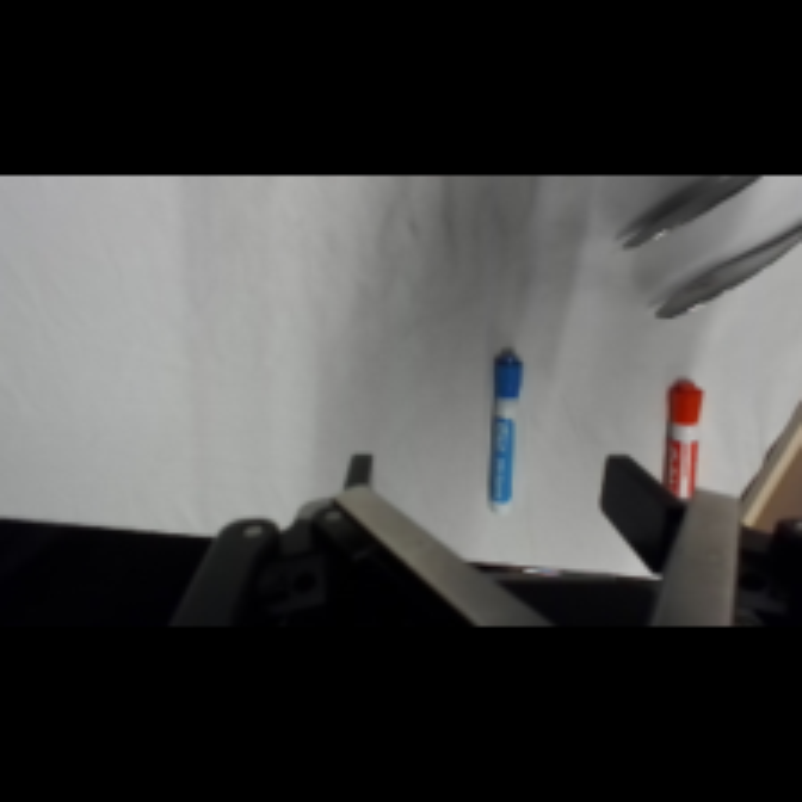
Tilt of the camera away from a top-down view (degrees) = 20
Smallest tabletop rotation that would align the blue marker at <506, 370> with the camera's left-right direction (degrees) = 87
